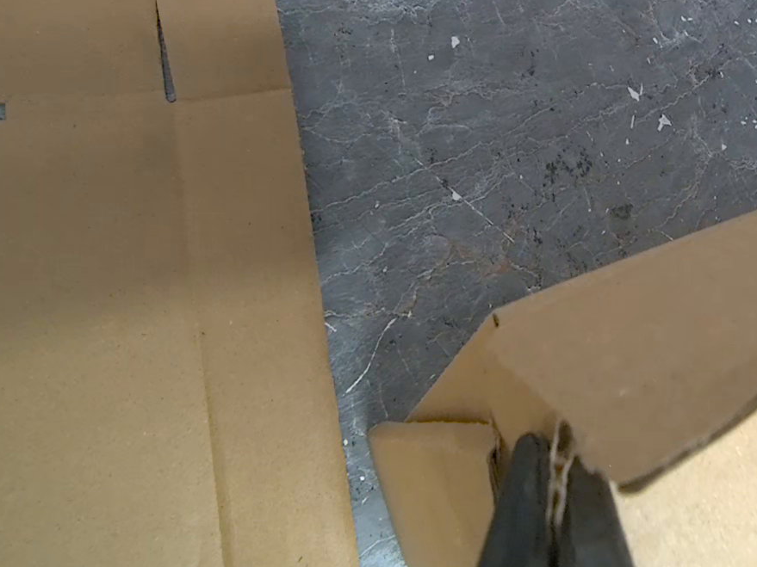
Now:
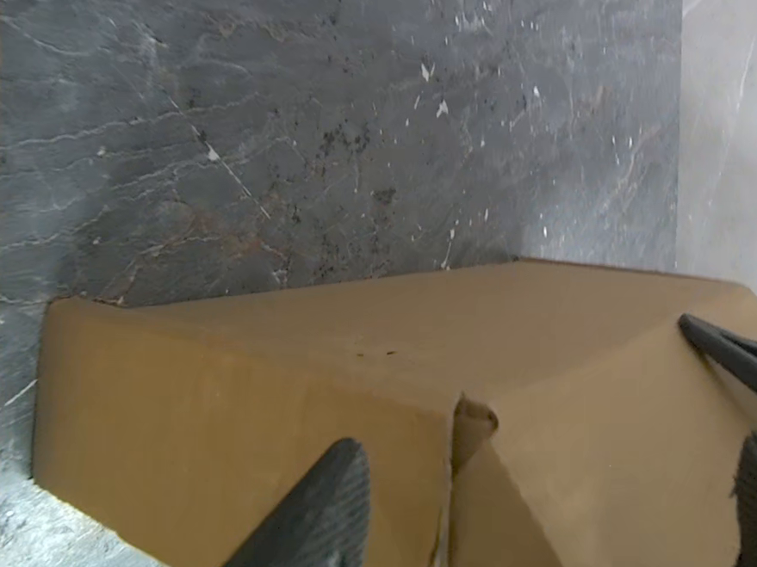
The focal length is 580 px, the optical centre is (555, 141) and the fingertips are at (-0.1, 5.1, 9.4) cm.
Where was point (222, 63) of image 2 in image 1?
[448, 126]
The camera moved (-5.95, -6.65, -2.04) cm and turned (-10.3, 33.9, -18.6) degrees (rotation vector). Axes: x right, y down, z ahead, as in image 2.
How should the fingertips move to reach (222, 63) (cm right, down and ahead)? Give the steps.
Same point in image 1: (448, 126)
Lens distortion: small
Without the rotation = (448, 126) rotated by (10.3, -33.9, 18.6) degrees = (22, -127)
Disparity in x = 22 - 222 = -200 px
Pixels from centre = 22 - 555 = -533 px
Depth = (focal length * move right - pixels from centre * move ahead) / disparity = (580 * (-5.95) - (-533) * (-2.04)) / (-200) = (-3451 - 1087.32) / (-200) = -4538.32 / (-200) = 22.7 cm
Right of the camera: about -13.0 cm
Down from the camera: about -2.9 cm
Offset = (right, down, depth) - fingertips = (-13.0, -2.9, 22.7) - (-0.1, 5.1, 9.4) = (-12.9, -8.0, 13.3) cm
Between the fingers? no
